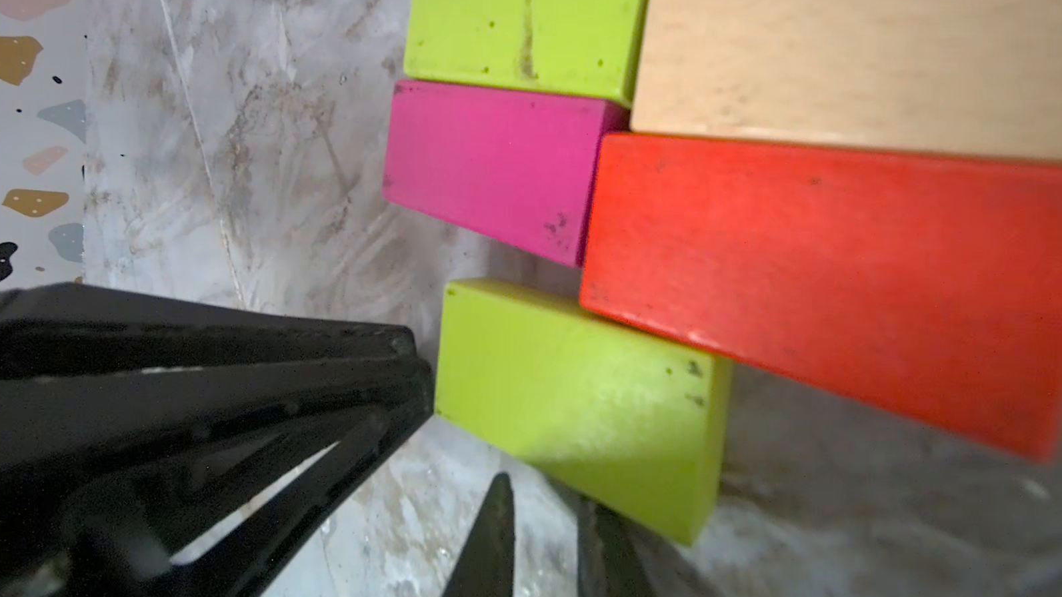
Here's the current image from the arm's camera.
For this photo, is the lime green block seen at [598, 400] or the red block seen at [900, 281] closer to the camera? Reply in plain English.
=> The red block sits closer.
From this photo, how wide is the magenta block seen at [491, 153] in meters? Reply in plain English.
=> Close to 0.027 meters.
the depth at the magenta block seen at [491, 153] in meters? Reply in plain English.
=> Its depth is about 0.091 meters.
